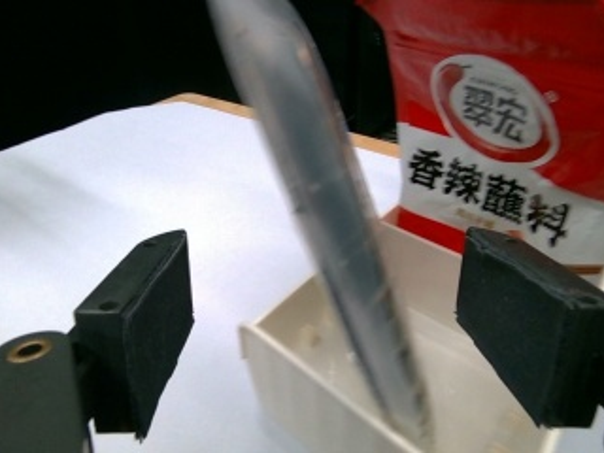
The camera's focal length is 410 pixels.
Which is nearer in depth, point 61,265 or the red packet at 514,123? The red packet at 514,123
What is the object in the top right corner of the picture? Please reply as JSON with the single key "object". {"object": "a red and white food packet with Chinese writing"}
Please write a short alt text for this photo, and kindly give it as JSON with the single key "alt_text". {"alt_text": "Wrist-camera view of two black gripper jaws over a white surface, with a pale open box, a blurry translucent strip-like object and a red and white packet with Chinese writing."}
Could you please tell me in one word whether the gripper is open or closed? Open
